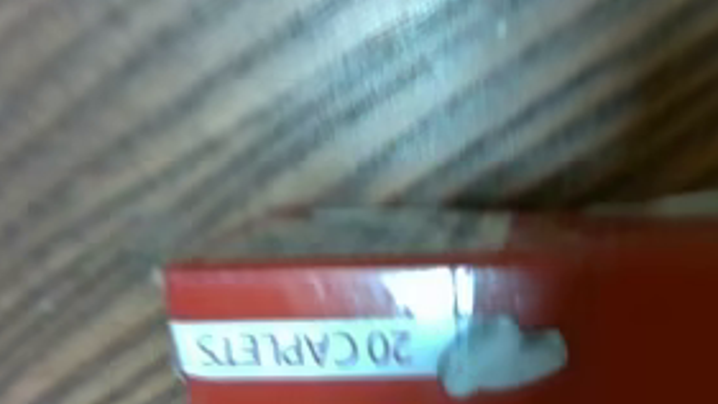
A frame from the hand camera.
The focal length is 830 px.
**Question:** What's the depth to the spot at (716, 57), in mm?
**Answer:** 96 mm

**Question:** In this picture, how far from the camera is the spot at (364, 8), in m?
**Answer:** 0.105 m

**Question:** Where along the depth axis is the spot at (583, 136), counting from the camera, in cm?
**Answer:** 10.2 cm

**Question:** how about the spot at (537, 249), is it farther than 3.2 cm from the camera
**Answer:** yes

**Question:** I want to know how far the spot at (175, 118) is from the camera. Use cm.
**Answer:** 11.4 cm

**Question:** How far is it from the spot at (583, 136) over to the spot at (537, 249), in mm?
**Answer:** 30 mm

